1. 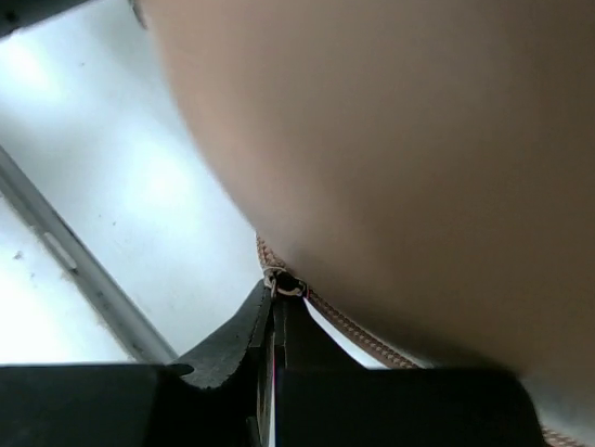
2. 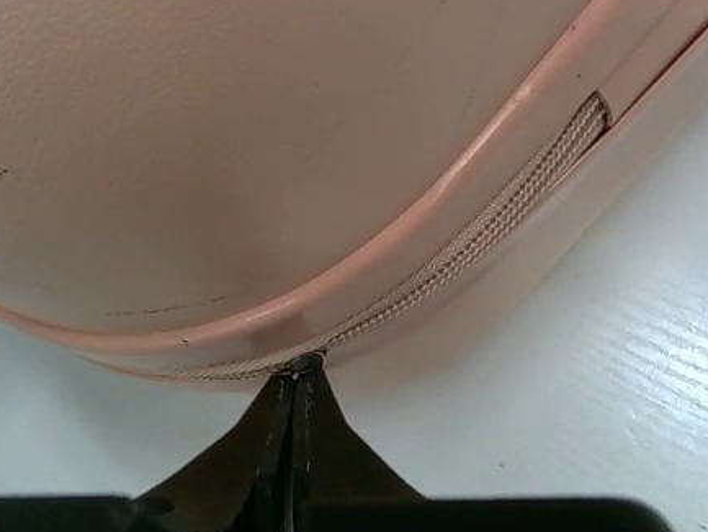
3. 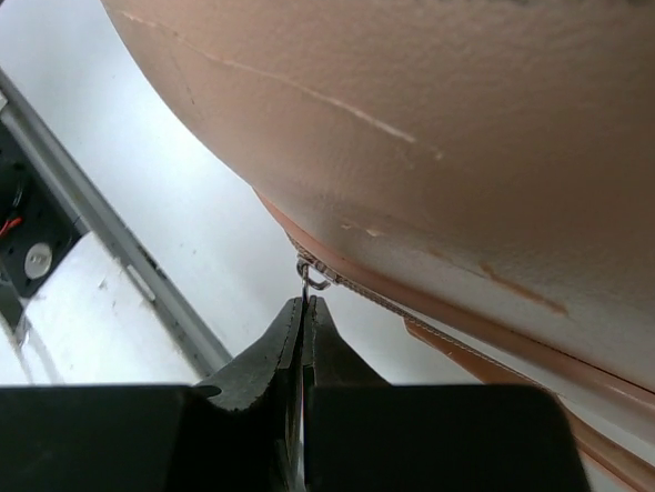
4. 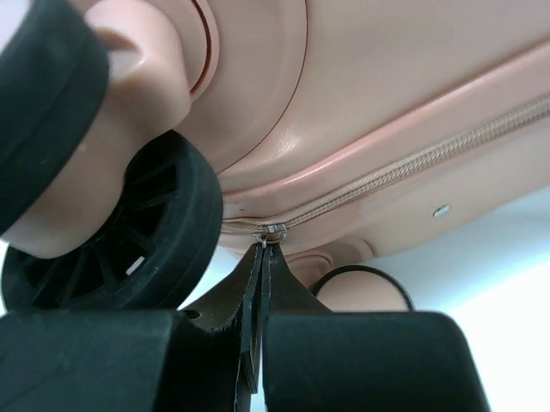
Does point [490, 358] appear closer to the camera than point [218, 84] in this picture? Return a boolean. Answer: false
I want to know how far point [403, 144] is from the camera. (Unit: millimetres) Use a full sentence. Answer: From where the picture was taken, point [403, 144] is about 123 mm away.
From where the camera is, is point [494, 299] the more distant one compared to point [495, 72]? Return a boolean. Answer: true
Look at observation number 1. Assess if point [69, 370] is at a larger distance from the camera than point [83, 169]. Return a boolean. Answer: false
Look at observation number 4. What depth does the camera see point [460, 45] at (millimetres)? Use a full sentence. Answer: Seen from the camera, point [460, 45] lies at a depth of 107 mm.
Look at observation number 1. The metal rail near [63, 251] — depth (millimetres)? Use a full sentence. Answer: From the lens, the metal rail near [63, 251] is about 288 mm away.
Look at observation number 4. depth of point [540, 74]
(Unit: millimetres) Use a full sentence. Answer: Looking through the camera, point [540, 74] is about 111 mm away.
